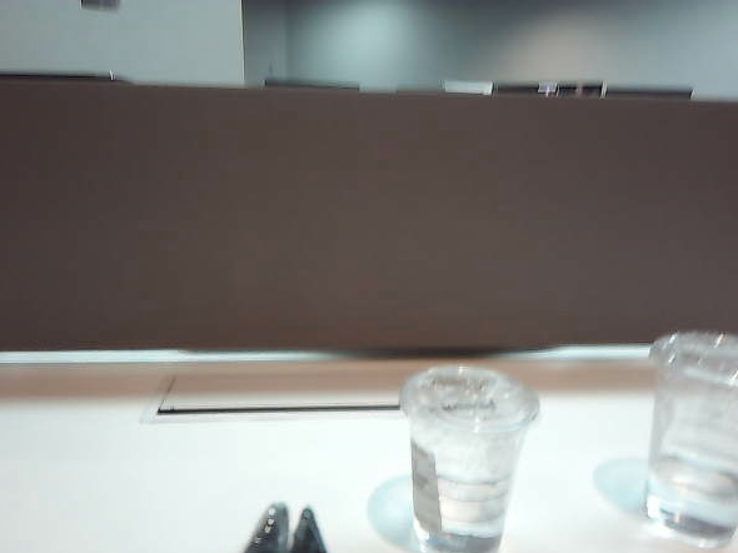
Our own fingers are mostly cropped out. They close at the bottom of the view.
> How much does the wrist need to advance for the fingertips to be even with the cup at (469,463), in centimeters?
21.8 cm.
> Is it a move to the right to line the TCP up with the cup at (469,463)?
Yes.
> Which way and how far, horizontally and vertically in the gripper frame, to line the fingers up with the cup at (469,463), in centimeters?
Right by 8.9 cm, then down by 20.1 cm.
